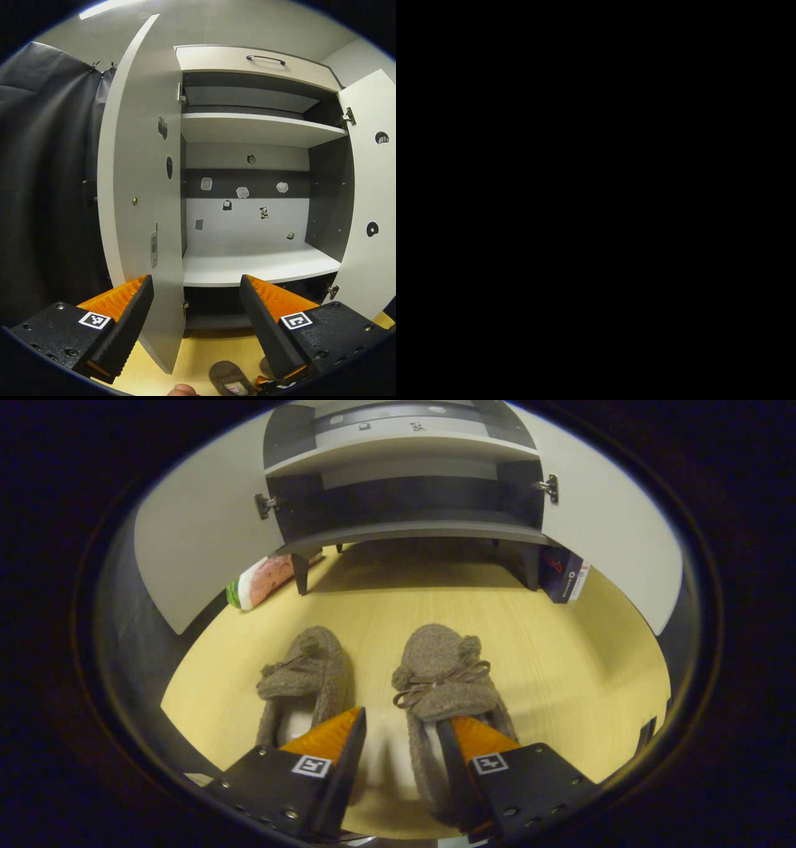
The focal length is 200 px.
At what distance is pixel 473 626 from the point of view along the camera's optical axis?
25.4 centimetres

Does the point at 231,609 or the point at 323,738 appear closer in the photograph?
the point at 323,738

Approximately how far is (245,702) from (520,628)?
40.0 cm

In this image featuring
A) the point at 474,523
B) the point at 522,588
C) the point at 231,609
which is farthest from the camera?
the point at 231,609

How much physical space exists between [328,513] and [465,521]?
366 millimetres

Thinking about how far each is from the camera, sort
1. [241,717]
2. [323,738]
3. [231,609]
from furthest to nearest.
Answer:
[231,609], [241,717], [323,738]

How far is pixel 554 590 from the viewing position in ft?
0.87

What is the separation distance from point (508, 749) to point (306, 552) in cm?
40.9

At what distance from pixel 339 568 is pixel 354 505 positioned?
220mm

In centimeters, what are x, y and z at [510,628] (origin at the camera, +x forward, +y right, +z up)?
(24.3, 15.3, 0.1)

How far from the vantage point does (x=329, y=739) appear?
9.4 centimetres

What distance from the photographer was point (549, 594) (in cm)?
28.1

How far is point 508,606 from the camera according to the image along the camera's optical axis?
27.5 centimetres

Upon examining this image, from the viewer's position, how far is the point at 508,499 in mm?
334

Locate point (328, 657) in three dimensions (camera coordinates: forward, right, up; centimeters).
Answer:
(18.8, -7.0, -3.2)

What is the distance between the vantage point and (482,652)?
0.726ft

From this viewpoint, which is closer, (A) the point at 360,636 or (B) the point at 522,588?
(A) the point at 360,636

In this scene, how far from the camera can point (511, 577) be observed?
334 millimetres

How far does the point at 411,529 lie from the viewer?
0.24m

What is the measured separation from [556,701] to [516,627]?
0.13 metres

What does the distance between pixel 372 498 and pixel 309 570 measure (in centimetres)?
26.8

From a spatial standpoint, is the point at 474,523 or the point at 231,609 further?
the point at 231,609

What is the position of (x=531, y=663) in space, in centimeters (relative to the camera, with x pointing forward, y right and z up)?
(19.8, 15.9, -4.8)
